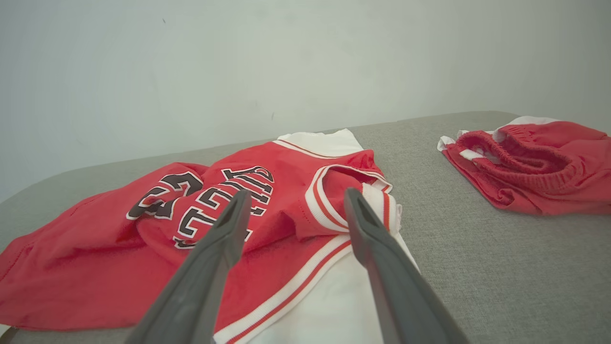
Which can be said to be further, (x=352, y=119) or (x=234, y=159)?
(x=352, y=119)

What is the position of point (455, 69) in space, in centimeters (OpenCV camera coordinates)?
(34.7, -27.7, 53.0)

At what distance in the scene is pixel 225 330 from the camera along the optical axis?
0.160 metres

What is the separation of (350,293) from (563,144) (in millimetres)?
270

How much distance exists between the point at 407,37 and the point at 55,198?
29.16 inches

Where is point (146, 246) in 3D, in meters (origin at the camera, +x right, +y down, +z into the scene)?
(-0.162, 0.059, 0.232)

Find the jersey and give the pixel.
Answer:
(267, 201)

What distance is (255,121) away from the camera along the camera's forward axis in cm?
61.3

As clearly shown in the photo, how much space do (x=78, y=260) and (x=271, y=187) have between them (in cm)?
21.0

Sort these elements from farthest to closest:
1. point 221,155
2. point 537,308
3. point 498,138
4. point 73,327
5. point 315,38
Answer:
1. point 315,38
2. point 221,155
3. point 498,138
4. point 73,327
5. point 537,308

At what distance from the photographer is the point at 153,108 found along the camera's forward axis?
0.606 metres

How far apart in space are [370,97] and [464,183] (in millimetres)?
392

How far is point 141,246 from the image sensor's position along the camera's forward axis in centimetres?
23.3

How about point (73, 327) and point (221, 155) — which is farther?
point (221, 155)

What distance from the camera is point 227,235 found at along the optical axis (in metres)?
0.084

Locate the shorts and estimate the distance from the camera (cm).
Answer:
[530, 163], 22.3 cm

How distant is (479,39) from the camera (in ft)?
1.628

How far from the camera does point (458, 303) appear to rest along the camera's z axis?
156 mm

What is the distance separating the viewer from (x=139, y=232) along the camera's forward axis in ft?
0.731
